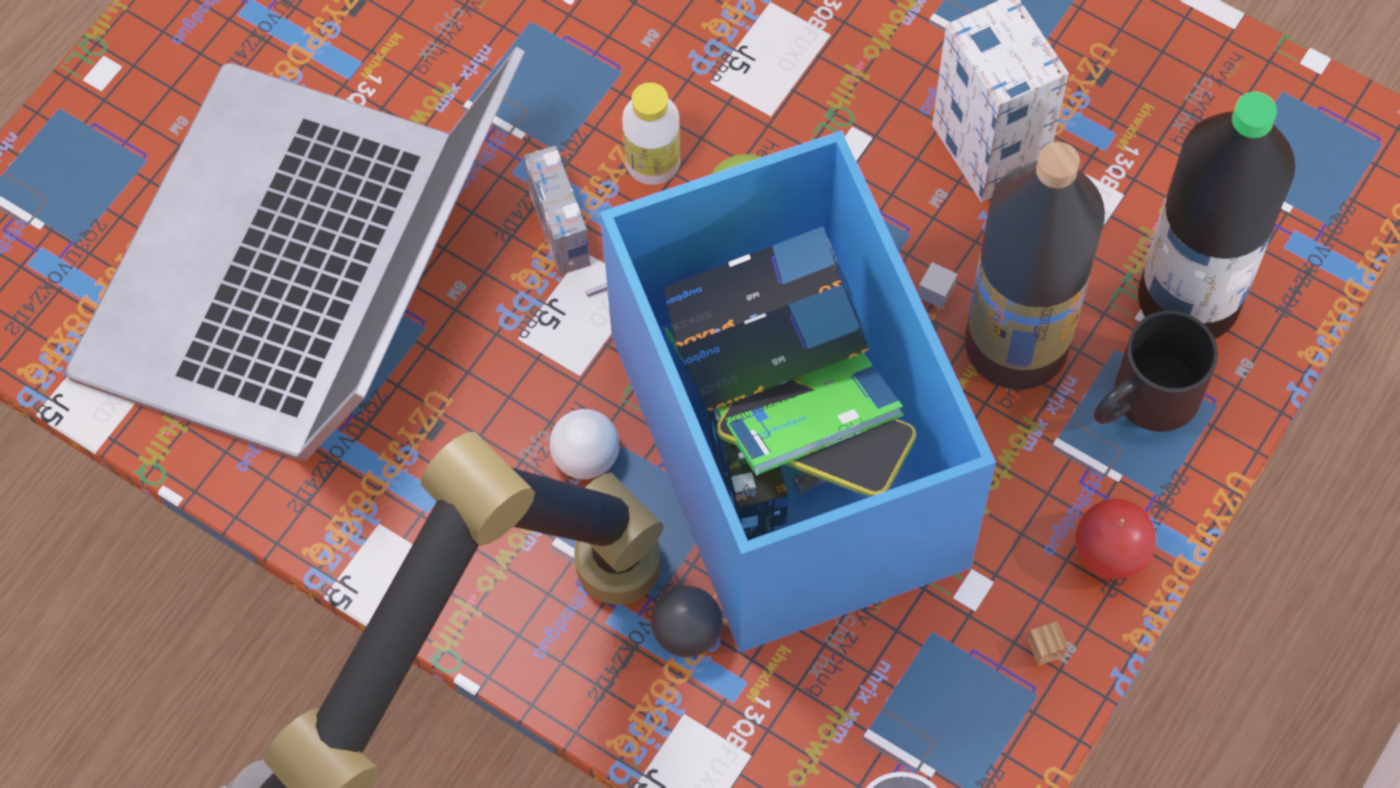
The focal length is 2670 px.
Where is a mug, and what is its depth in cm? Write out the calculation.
Location: (1162, 373)
Endpoints: (1139, 426), (1190, 315)
Size in the image = sqrt((1190 - 1139)**2 + (426 - 315)**2) = 122 px
True size ~ 10.0 cm
Distance from the camera = focal length * true size / size in the image = 2670 * 10.0 / 122 = 218.9 cm
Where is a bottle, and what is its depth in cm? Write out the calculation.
Location: (1033, 269)
Endpoints: (980, 252), (1088, 278)
Size in the image = sqrt((1088 - 980)**2 + (278 - 252)**2) = 111 px
True size ~ 8.5 cm
Distance from the camera = focal length * true size / size in the image = 2670 * 8.5 / 111 = 204.5 cm
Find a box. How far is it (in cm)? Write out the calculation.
Location: (557, 210)
Endpoints: (536, 151), (578, 268)
Size in the image = sqrt((578 - 536)**2 + (268 - 151)**2) = 124 px
True size ~ 10.5 cm
Distance from the camera = focal length * true size / size in the image = 2670 * 10.5 / 124 = 226.1 cm
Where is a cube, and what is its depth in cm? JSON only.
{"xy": [937, 285], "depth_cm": 224.0}
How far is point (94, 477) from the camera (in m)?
3.007
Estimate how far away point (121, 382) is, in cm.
222.3
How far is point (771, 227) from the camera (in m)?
2.163
